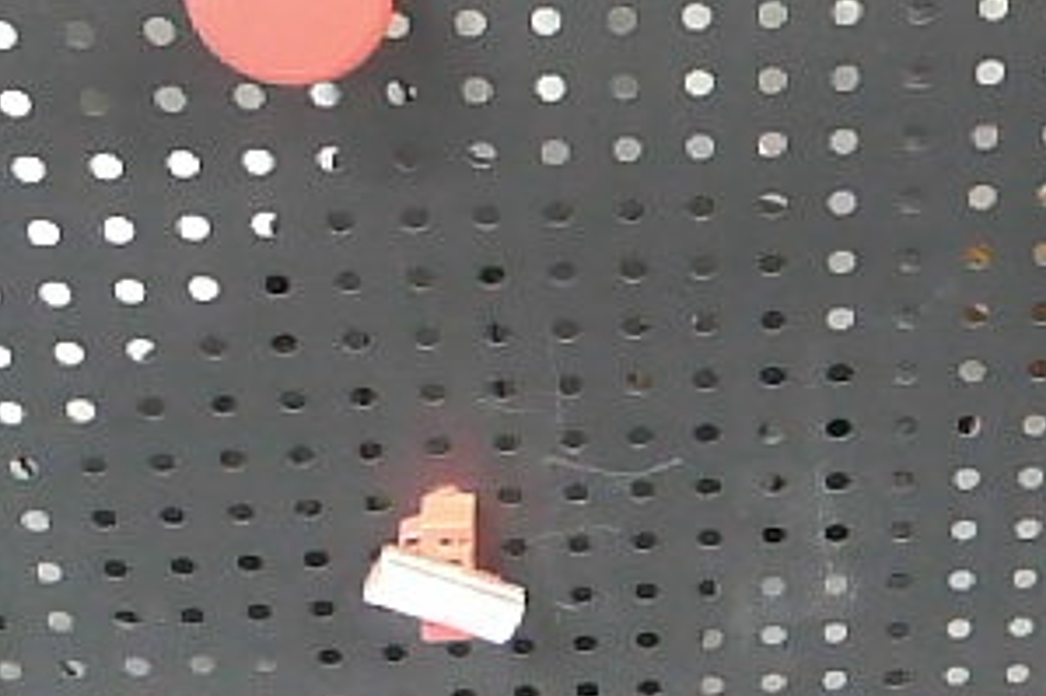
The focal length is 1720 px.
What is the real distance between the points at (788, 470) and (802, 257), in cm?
6.0
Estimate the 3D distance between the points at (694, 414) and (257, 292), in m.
0.104
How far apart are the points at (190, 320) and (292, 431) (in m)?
0.037
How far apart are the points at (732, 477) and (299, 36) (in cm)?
15.7
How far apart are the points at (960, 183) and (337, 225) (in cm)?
13.8
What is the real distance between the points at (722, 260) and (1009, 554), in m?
0.113
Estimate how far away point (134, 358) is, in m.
0.392
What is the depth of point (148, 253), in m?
0.380
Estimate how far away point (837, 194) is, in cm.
38.5
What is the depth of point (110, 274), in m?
0.382
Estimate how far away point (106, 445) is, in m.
0.401
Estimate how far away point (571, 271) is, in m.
0.389
